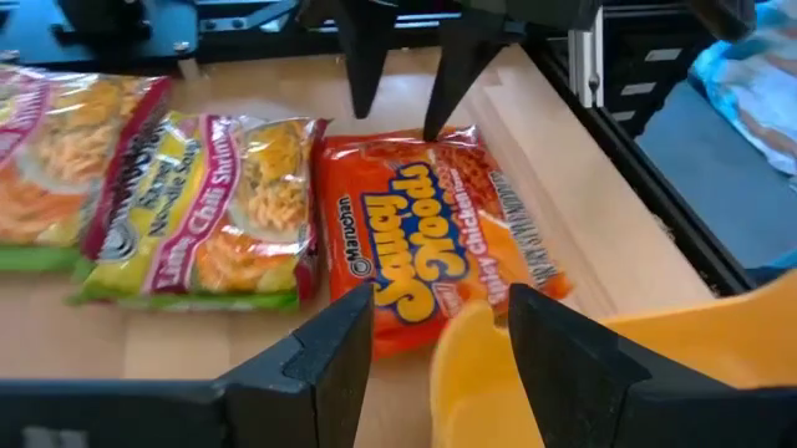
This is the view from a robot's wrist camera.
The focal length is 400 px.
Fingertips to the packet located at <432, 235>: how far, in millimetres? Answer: 100 mm
